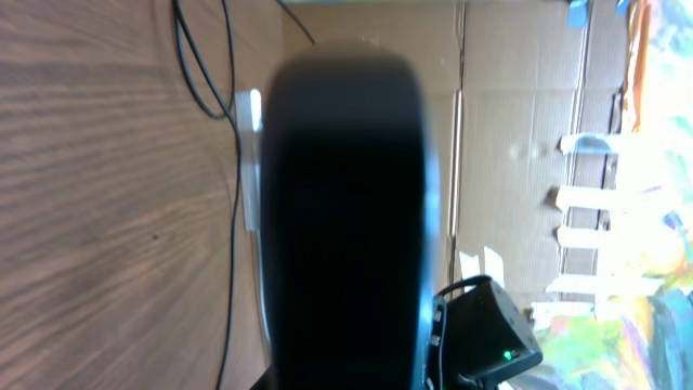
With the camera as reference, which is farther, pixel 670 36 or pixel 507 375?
pixel 670 36

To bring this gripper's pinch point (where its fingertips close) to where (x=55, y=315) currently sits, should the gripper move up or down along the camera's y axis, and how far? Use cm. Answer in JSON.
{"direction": "down", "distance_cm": 3.2}

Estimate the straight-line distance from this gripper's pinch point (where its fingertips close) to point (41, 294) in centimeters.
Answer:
18.0

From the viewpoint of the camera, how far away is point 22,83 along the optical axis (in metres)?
0.172

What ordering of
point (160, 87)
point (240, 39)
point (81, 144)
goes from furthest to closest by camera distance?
1. point (240, 39)
2. point (160, 87)
3. point (81, 144)

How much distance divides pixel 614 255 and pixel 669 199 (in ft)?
0.682

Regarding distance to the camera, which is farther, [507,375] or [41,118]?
[507,375]

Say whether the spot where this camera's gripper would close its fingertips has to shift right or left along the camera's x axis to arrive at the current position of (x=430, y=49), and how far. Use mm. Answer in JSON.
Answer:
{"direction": "right", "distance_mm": 211}

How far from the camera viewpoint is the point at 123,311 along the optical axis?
24.5cm

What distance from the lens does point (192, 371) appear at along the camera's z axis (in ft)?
1.142

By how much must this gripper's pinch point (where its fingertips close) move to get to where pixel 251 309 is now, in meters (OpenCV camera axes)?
(-0.150, 0.146, 0.459)

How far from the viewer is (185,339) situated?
33.6cm

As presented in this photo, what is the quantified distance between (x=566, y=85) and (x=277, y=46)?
73.8 centimetres

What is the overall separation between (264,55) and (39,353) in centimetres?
59.8

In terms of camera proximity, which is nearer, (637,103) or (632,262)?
(637,103)

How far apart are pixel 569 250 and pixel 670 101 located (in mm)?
467

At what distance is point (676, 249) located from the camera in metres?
1.005

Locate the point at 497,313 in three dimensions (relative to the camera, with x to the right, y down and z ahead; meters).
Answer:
(0.106, 0.083, 0.247)

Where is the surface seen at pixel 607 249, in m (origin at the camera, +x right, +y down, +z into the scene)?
(0.752, 0.156, 1.004)

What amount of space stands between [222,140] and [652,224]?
117.1 centimetres

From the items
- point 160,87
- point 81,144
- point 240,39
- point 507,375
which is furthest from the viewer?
point 240,39

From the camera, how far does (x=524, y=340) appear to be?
24.6 centimetres

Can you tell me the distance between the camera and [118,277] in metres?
0.241

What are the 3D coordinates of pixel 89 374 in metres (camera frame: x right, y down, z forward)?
(-0.157, 0.109, 0.212)

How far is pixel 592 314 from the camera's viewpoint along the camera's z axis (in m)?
1.045

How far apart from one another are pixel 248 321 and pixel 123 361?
1.004ft

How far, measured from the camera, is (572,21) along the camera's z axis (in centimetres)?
87.6
